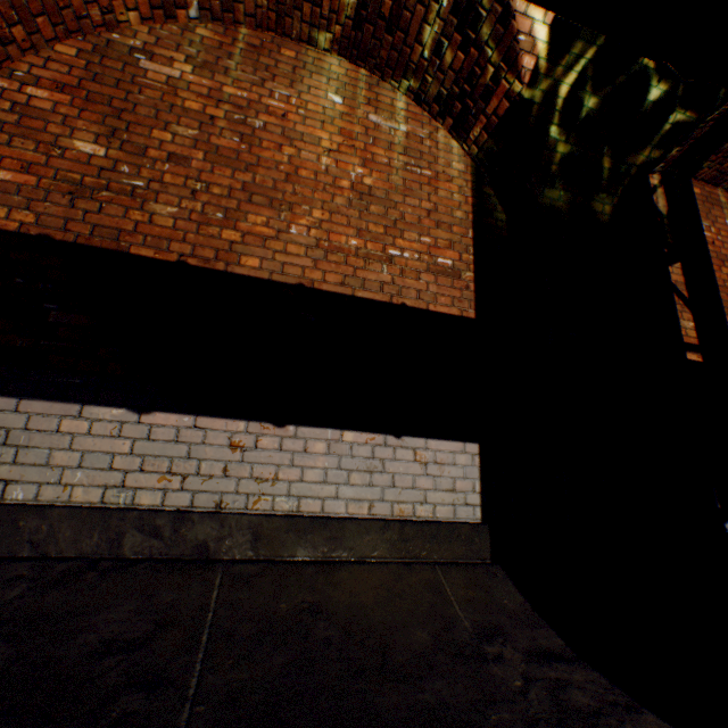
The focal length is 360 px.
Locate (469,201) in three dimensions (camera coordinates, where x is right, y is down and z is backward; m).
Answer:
(0.99, -1.53, -3.44)

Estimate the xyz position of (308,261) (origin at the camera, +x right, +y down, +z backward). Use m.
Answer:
(-0.43, -0.79, -2.81)

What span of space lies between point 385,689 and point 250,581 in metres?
0.82

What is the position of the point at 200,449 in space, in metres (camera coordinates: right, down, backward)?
(-1.01, 0.53, -2.25)

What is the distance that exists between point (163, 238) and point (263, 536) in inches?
82.8

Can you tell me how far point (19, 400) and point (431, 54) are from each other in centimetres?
404

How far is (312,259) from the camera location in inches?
111

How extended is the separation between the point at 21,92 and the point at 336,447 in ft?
10.9

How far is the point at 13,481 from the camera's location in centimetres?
197

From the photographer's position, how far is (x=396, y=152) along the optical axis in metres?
3.36

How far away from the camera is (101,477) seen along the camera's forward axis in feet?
6.82

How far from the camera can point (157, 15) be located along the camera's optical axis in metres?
2.98

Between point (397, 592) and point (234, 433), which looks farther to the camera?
point (234, 433)

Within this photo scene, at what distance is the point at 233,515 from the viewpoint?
2.12 metres

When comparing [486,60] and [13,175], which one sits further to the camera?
[486,60]

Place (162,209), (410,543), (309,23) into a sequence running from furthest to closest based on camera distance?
1. (309,23)
2. (162,209)
3. (410,543)

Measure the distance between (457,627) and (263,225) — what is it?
9.36ft

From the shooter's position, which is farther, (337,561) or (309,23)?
(309,23)

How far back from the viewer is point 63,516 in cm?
190

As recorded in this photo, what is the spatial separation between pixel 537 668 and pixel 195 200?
3452 mm

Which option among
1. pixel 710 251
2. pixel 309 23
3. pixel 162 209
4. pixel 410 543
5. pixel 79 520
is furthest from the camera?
pixel 710 251

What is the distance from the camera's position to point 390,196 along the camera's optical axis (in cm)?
320

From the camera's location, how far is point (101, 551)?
1.91 m
